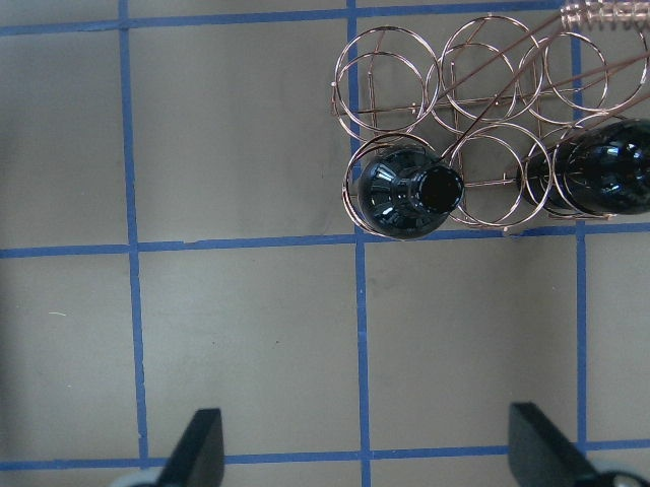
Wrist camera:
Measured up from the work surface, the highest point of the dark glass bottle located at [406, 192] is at 25.9 cm.
